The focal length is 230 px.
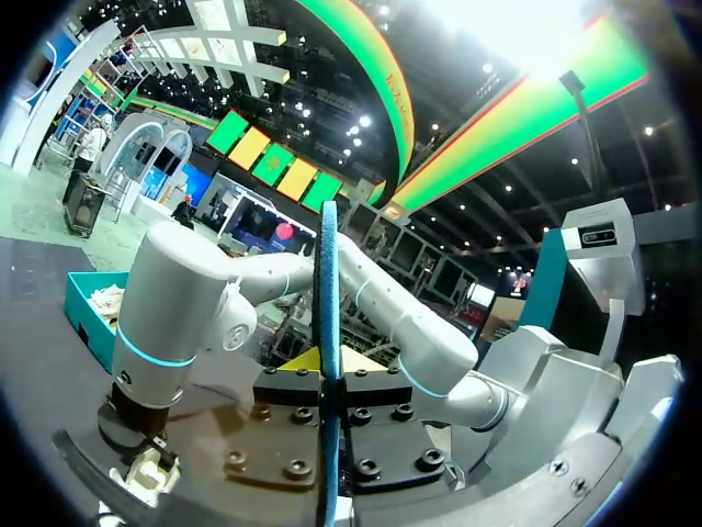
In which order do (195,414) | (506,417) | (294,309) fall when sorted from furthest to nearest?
1. (294,309)
2. (195,414)
3. (506,417)

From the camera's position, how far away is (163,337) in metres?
0.144

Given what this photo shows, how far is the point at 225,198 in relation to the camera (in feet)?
21.331

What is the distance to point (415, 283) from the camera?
8.078 ft

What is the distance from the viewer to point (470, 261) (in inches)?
281.50

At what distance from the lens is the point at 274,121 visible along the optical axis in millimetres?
6486

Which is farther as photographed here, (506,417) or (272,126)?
(272,126)

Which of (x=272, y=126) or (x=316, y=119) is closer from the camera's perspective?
(x=316, y=119)

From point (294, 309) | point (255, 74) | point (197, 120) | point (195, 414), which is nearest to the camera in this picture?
point (195, 414)

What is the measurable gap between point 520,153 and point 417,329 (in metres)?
5.431

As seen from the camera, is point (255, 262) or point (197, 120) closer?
point (255, 262)

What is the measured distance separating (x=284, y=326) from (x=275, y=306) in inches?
93.72

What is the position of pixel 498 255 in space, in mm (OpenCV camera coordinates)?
(5244, -240, 6546)

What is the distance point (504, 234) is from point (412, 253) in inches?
222.85

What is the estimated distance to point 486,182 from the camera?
493.9cm

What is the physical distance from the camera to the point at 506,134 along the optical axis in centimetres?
279.4

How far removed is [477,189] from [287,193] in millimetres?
5516

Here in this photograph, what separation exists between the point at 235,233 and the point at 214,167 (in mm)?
2407

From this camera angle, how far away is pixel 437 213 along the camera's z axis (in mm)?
7030

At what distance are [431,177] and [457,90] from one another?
2.294m

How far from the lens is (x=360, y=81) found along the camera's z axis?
361.1 centimetres

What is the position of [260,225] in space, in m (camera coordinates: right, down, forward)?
(-2.484, -1.115, 6.693)

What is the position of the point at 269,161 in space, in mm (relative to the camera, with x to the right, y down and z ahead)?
(-2323, -3187, 6645)
